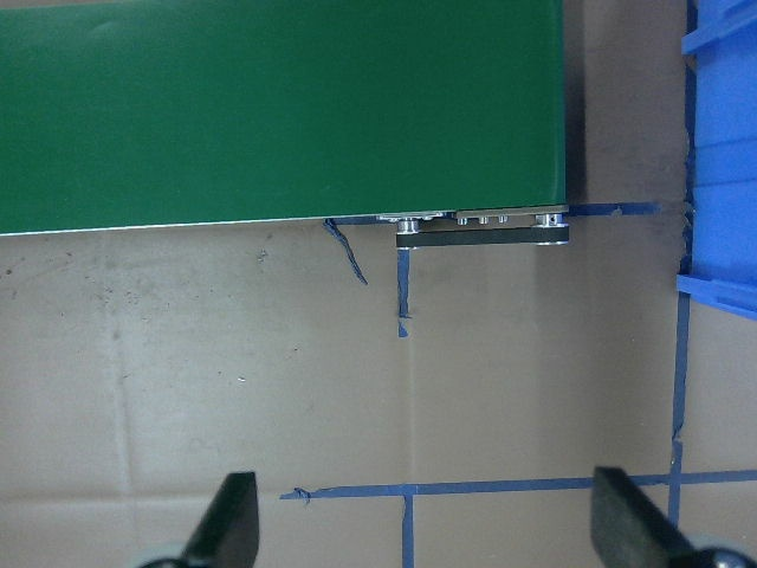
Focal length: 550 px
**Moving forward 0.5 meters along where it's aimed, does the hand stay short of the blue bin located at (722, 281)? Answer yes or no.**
no

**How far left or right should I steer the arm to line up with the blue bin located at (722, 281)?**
0.237 meters right

